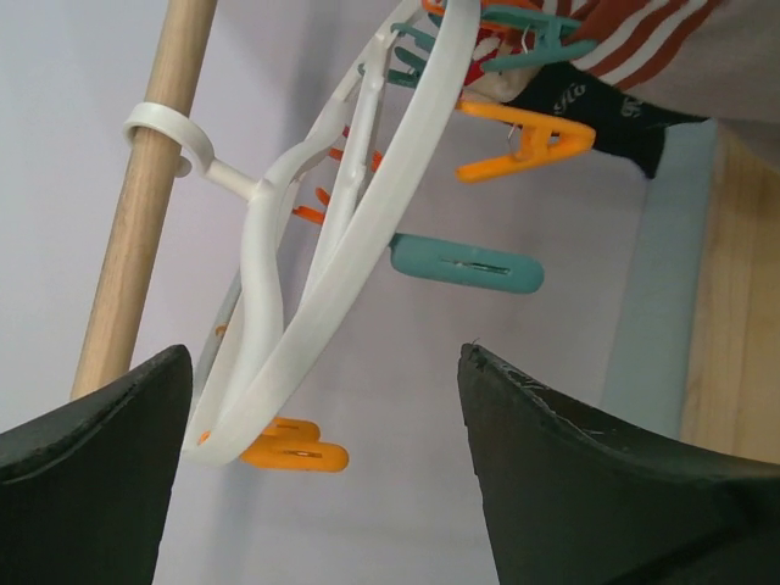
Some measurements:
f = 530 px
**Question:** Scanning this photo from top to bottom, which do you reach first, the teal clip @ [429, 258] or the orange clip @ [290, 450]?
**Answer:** The teal clip.

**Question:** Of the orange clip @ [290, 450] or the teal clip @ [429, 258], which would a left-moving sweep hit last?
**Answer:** The orange clip.

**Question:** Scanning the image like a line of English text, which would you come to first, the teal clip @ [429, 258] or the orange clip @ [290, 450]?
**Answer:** The orange clip.

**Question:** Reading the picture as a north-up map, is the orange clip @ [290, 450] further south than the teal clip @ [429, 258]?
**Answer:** Yes.

